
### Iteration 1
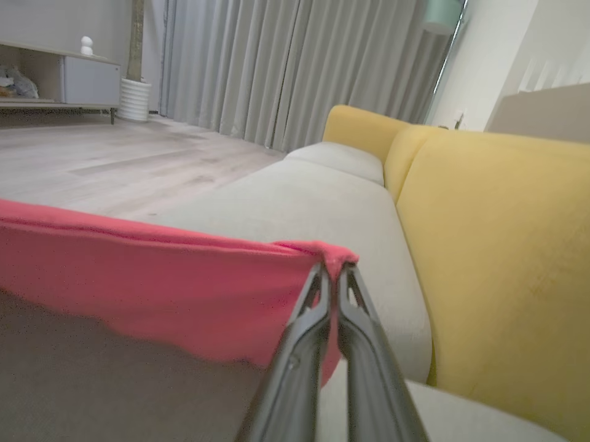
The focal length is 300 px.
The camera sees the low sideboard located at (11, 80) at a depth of 210 centimetres.
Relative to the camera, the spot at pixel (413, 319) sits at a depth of 47 centimetres.

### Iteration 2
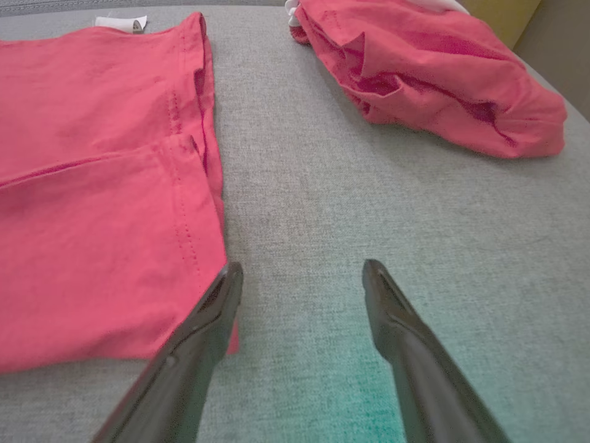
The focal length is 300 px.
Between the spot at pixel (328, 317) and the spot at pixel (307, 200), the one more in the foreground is the spot at pixel (328, 317).

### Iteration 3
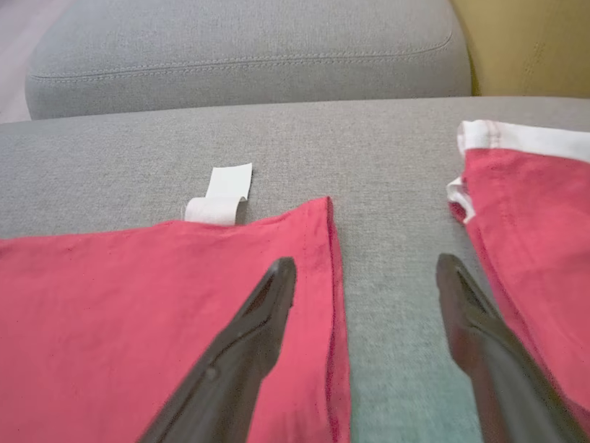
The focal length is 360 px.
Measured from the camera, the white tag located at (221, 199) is 21 centimetres away.

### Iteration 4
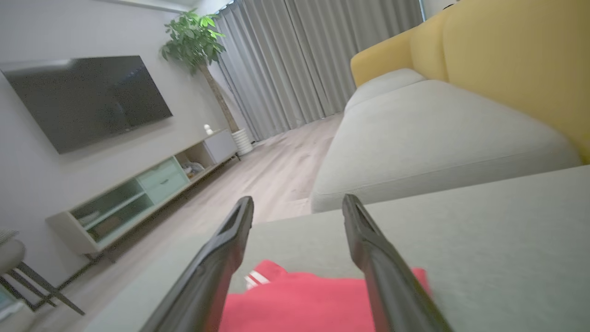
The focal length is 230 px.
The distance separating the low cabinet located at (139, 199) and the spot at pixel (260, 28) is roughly 288 centimetres.
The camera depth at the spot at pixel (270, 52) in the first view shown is 334 centimetres.
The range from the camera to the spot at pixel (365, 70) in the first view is 317 centimetres.
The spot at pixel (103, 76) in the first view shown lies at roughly 256 centimetres from the camera.
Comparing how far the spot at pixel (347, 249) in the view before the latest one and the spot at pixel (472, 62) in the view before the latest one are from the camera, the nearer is the spot at pixel (347, 249) in the view before the latest one.
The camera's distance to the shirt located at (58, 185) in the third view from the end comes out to 13 centimetres.
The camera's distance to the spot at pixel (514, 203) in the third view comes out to 14 centimetres.
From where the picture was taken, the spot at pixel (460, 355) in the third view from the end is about 11 centimetres away.
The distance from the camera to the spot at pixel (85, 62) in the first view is 238 centimetres.
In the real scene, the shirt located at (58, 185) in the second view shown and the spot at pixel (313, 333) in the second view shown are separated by 12 centimetres, point to point.
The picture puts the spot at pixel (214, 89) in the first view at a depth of 359 centimetres.
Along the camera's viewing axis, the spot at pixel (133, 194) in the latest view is 201 centimetres out.
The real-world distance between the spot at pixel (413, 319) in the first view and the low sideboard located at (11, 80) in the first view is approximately 277 centimetres.
